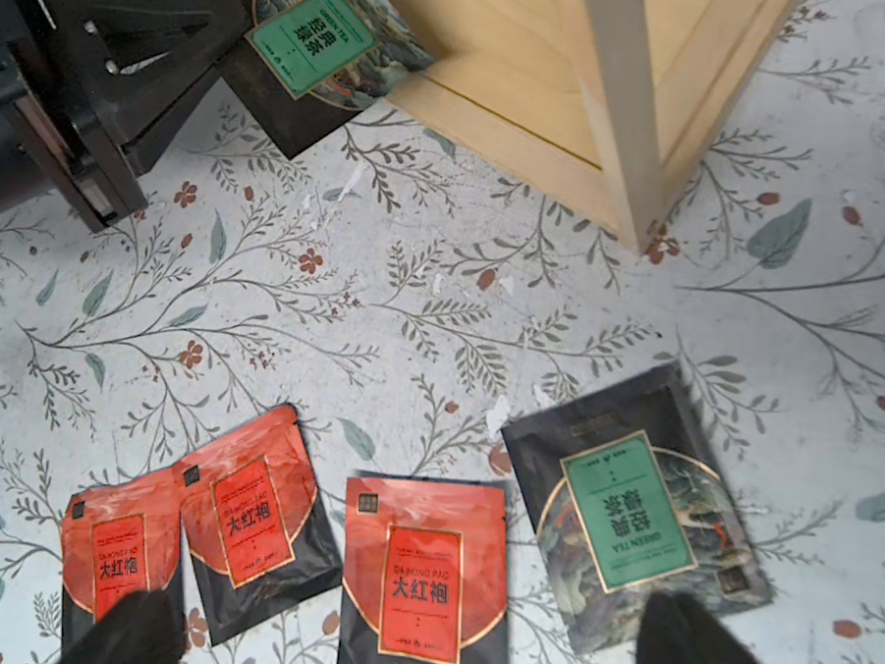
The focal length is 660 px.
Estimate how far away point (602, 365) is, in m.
0.30
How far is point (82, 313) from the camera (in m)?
0.42
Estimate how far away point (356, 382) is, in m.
0.34
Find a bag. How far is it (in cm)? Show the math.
Position in the image: (424, 528)
Edge pixels: (343, 597), (507, 607)
Size in pixels = sqrt((507 - 343)^2 + (607 - 597)^2) = 164 px
Physical size: about 7.7 cm
Depth = focal length * physical size / size in pixels = 660 * 7.7 / 164 = 31.0 cm
